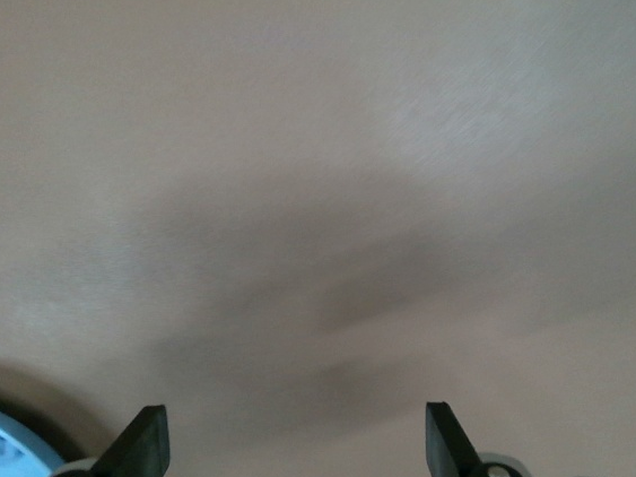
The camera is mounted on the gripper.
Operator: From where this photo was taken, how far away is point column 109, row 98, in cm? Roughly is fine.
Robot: 20 centimetres
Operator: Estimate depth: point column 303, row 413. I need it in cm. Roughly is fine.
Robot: 22 centimetres
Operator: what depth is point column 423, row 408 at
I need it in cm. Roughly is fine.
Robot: 21 centimetres
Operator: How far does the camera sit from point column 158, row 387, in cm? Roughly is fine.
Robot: 22 centimetres
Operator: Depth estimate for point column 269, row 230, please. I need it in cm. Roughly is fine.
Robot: 21 centimetres
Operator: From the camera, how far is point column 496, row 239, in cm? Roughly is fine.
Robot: 20 centimetres
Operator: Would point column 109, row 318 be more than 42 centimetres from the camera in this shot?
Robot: no
